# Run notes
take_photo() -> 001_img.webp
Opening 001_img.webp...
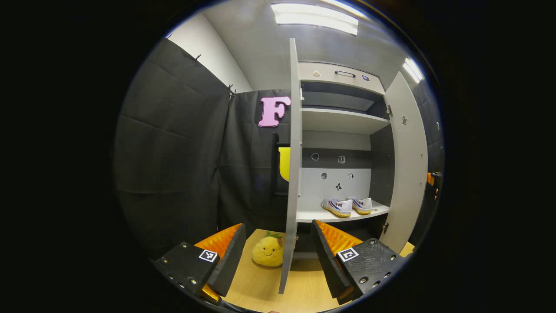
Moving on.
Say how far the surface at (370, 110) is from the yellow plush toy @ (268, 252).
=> They're about 1023 millimeters apart.
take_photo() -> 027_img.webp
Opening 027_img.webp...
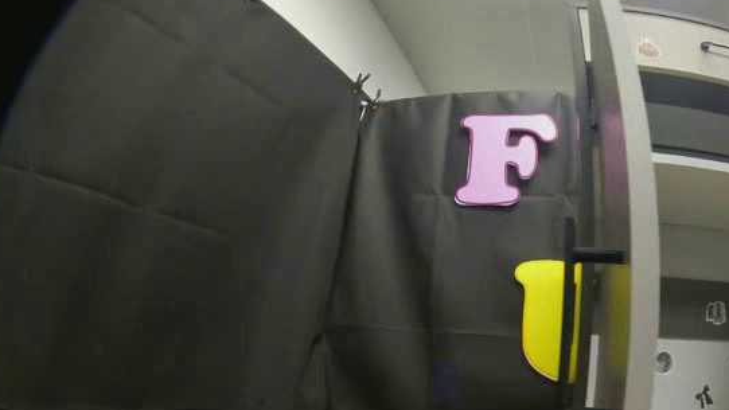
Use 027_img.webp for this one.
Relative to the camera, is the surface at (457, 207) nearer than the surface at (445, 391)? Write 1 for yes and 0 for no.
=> 0
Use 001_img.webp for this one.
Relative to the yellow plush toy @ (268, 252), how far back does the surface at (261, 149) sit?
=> 719 millimeters.
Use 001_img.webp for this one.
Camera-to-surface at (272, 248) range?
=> Depth: 522 millimeters.
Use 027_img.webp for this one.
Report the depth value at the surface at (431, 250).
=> 1258 millimeters, roughly.
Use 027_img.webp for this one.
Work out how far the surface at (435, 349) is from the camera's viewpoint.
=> Approximately 1106 millimeters.
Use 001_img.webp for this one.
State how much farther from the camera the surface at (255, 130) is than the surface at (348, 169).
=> Close to 535 millimeters.
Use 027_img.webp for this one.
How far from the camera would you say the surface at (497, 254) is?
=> I'd say 1167 millimeters.
